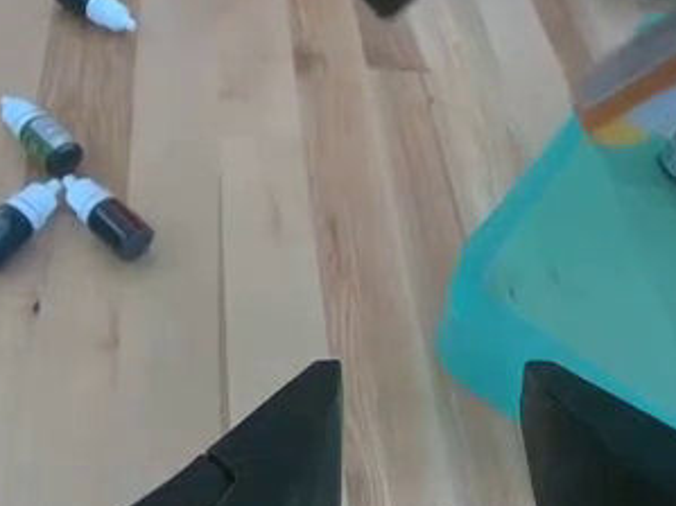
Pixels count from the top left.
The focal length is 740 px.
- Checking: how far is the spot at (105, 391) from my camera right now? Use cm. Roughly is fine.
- 29 cm.
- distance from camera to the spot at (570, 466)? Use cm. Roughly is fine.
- 9 cm.
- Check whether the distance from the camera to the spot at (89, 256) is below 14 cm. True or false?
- False.
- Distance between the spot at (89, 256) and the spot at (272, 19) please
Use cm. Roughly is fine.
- 20 cm.
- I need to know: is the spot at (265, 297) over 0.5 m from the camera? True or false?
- False.
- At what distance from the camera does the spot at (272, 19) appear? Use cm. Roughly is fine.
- 45 cm.
